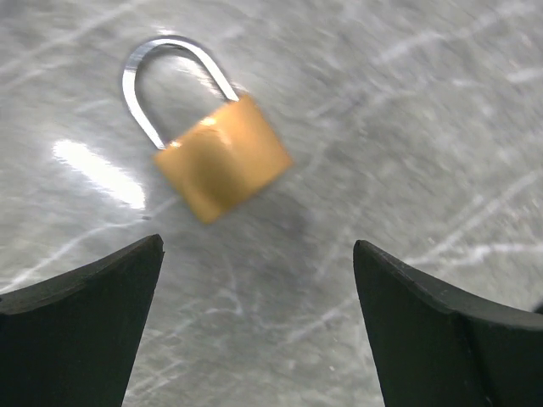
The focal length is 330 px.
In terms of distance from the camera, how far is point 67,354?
8.1 centimetres

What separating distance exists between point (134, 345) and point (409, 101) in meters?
0.213

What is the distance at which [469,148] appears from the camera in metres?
0.239

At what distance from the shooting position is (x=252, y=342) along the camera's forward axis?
24.1cm

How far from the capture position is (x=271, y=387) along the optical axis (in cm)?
25.4

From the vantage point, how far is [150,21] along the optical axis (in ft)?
0.594

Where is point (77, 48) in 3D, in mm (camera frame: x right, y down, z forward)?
(-104, -85, 177)

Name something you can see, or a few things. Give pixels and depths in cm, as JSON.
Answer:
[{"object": "smooth brass padlock", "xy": [222, 162], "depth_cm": 18.9}]

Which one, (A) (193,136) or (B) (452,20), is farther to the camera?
(B) (452,20)

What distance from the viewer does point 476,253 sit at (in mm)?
262

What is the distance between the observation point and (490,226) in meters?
0.258

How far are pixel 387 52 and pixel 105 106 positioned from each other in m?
0.175

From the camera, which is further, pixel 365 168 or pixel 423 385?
pixel 365 168

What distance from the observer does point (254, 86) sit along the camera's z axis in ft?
0.655

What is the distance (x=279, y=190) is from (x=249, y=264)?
0.178ft

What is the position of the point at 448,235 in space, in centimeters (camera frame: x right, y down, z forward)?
(13.6, 2.3, 25.2)

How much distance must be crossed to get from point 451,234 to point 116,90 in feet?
0.824

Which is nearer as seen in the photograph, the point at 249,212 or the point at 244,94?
the point at 244,94
